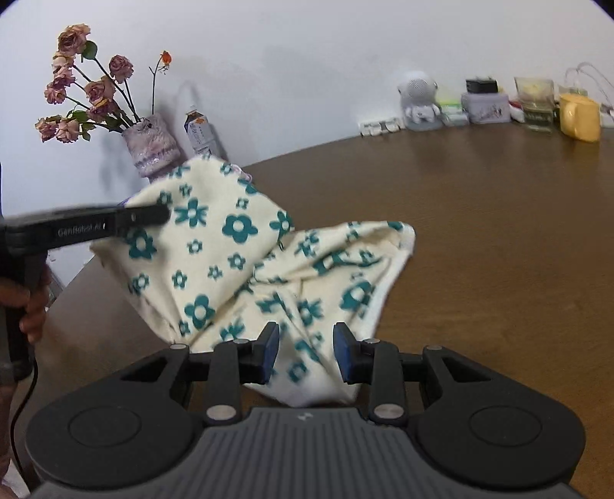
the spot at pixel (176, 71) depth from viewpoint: 0.590m.
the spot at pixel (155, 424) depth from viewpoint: 0.048m.
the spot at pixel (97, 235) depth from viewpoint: 0.162m.
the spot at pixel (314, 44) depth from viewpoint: 0.520m.
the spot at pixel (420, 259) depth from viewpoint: 0.228m.
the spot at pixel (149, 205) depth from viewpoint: 0.209m.
